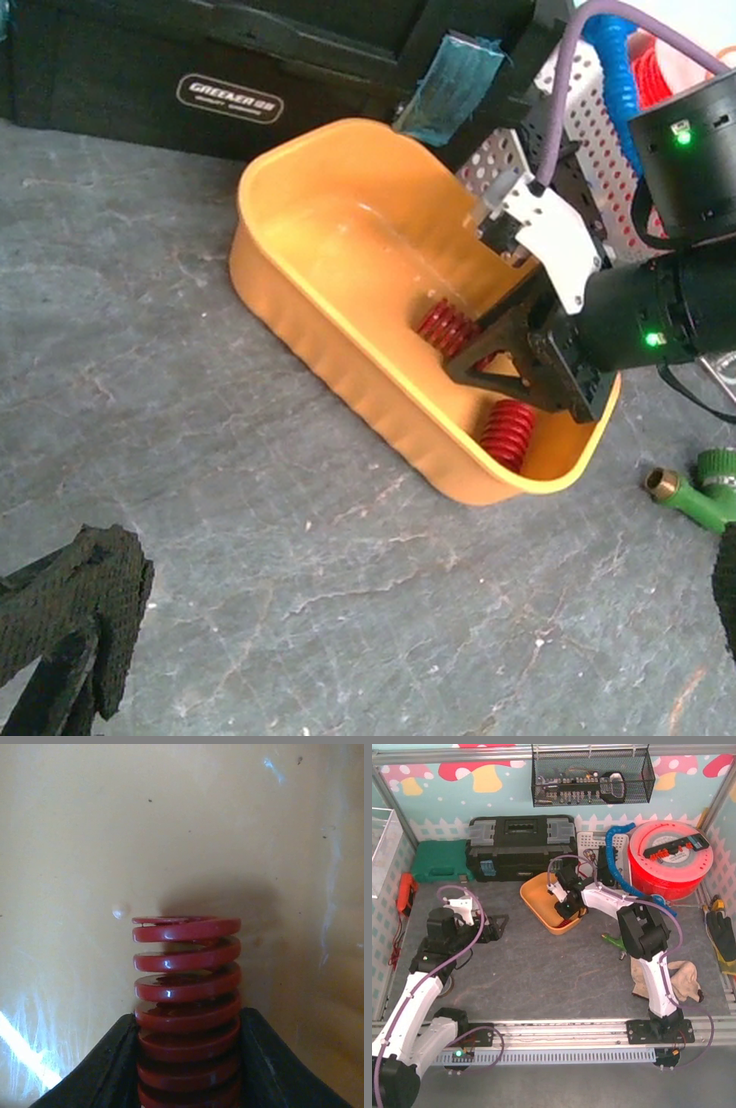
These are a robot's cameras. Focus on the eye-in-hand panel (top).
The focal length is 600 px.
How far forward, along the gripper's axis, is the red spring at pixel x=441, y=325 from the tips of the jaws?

Close to 0.305 metres.

